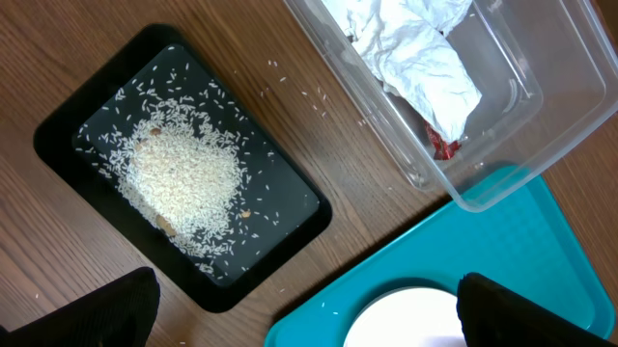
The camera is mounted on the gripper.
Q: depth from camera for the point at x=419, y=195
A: around 39.0 cm
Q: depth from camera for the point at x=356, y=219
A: around 38.7 cm
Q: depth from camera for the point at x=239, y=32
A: around 33.9 cm
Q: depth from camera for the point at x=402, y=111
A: around 35.5 cm
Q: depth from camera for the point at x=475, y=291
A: around 8.6 cm
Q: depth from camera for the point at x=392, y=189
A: around 38.5 cm
